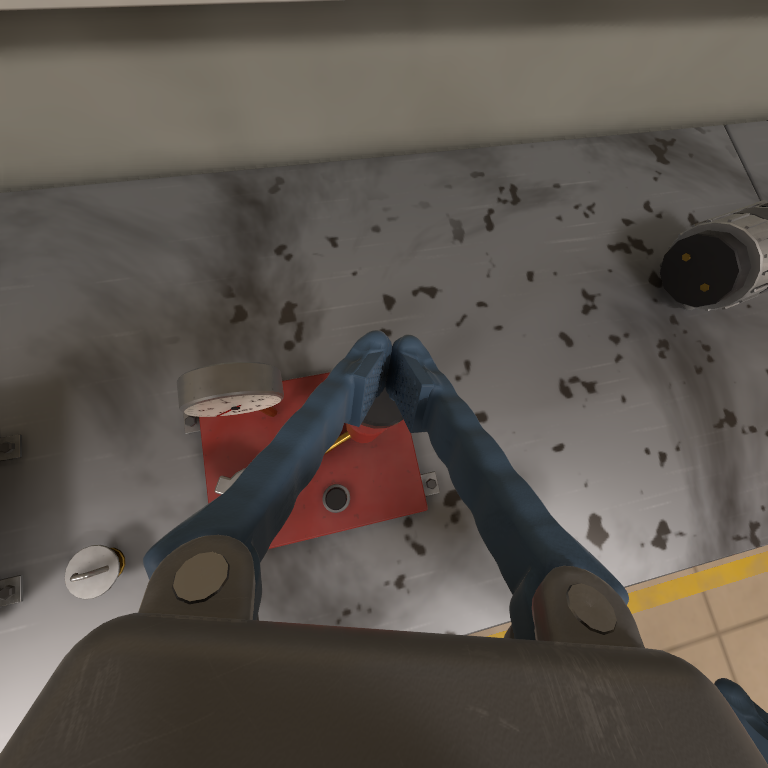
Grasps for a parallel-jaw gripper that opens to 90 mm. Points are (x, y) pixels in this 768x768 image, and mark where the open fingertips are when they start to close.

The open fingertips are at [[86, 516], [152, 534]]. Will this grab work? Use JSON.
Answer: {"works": false, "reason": "misses"}

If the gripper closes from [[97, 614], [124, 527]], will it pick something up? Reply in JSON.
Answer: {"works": true}

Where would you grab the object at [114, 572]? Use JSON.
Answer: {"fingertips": [[89, 536], [107, 602]]}

